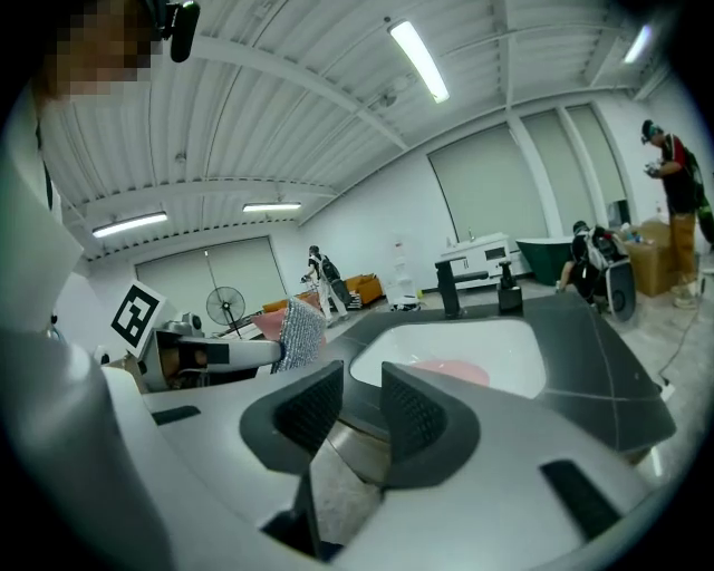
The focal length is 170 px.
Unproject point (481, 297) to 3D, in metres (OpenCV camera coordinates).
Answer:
(1.722, 0.213, 2.072)

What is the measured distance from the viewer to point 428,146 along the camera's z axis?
2.413 m

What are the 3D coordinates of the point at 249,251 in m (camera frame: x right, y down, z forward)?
(-2.867, -0.804, 3.966)

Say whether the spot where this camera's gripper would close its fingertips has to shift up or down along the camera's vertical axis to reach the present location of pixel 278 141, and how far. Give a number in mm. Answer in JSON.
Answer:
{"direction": "up", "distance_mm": 1874}

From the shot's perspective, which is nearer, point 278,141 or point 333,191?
point 278,141

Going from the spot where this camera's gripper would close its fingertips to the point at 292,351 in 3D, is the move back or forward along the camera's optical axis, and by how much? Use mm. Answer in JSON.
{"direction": "forward", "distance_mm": 82}

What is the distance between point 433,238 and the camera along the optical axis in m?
2.827

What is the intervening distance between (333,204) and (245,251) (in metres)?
2.552

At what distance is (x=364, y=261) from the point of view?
382.0cm

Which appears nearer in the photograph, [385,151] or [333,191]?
[385,151]

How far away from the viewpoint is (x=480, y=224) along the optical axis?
2376 millimetres

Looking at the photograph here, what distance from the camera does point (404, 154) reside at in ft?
8.819

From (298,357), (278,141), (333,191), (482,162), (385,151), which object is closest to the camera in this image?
(298,357)

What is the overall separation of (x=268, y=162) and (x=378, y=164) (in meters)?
1.979

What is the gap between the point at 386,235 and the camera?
3.346 metres

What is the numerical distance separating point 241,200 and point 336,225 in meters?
2.184

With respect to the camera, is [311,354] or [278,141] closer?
[311,354]

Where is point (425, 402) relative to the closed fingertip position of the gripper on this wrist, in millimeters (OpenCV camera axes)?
(37, 2, -42)

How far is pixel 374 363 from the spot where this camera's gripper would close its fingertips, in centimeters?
37.0

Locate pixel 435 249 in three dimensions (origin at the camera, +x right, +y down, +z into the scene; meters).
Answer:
(1.376, -0.587, 2.848)

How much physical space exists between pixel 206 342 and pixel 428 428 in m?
0.193

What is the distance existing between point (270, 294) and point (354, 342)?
440.5 centimetres

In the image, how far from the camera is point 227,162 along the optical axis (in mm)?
1623

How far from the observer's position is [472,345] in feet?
1.409

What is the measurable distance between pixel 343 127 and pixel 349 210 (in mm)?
1940

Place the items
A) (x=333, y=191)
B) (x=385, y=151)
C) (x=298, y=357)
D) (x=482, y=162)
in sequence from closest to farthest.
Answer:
(x=298, y=357), (x=482, y=162), (x=385, y=151), (x=333, y=191)

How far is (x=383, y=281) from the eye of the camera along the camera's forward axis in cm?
365.1
